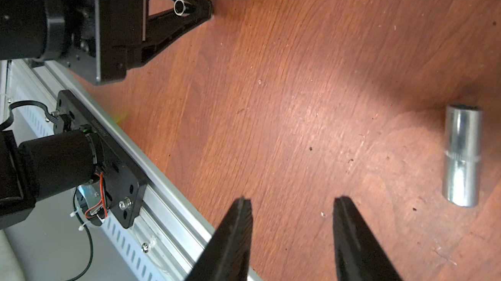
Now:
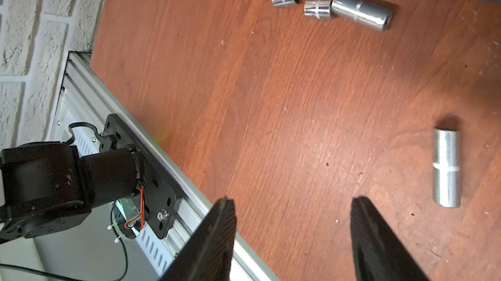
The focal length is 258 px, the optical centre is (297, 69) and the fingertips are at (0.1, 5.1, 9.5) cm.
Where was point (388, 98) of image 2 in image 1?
[387, 68]
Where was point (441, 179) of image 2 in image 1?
[454, 171]
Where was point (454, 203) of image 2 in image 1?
[469, 201]
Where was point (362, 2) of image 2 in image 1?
out of view
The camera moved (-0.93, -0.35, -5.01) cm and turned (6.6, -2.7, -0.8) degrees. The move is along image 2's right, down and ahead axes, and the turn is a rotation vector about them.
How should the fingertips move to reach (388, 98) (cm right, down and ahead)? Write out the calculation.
Match in image 1: (387, 68)
Lens distortion: small
Corrected for the turn = (387, 68) rotated by (-6.6, 2.7, 0.8) degrees = (401, 99)
Shift in x = 401 − 388 = 13 px
Pixels from centre = 401 − 297 = 104 px
Depth = (focal length × move right − pixels from centre × move ahead) / shift = (258 × (-0.93) − 104 × (-5.01)) / 13 = (-239.94 − (-521.04)) / 13 = 281.1 / 13 = 21.6 cm
Right of the camera = (x − centre x) × depth / focal length = (388 − 297) × 21.6 / 258 = 7.6 cm
Down from the camera = (y − centre y) × depth / focal length = (98 − 69) × 21.6 / 258 = 2.4 cm
From the fingertips = (right, down, depth) − fingertips = (7.6, 2.4, 21.6) − (0.1, 5.1, 9.5) = (7.5, -2.7, 12.1) cm
Between the fingers? no
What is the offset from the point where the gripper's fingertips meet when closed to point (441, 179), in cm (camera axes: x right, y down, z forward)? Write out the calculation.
Match in image 1: (454, 171)
Lens distortion: small
Corrected for the turn = (454, 171) rotated by (-6.6, 2.7, 0.8) degrees = (479, 214)
Shift in x = 479 − 441 = 38 px
Pixels from centre = 479 − 297 = 182 px
Depth = (focal length × move right − pixels from centre × move ahead) / shift = (258 × (-0.93) − 182 × (-5.01)) / 38 = (-239.94 − (-911.82)) / 38 = 671.88 / 38 = 17.7 cm
Right of the camera ≈ 9.9 cm
Down from the camera ≈ 7.1 cm
From the fingertips = (right, down, depth) − fingertips = (9.9, 7.1, 17.7) − (0.1, 5.1, 9.5) = (9.8, 2.0, 8.2) cm
Between the fingers? no
